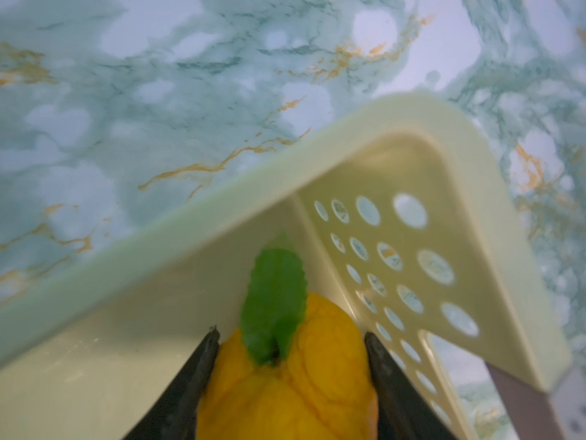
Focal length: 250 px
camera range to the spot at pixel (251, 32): 4.5 in.
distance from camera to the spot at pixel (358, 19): 5.1 in.
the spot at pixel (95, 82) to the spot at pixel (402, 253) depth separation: 0.9 in.
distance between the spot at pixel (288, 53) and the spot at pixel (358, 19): 1.8 in.
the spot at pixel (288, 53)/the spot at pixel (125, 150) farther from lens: The spot at pixel (288, 53).
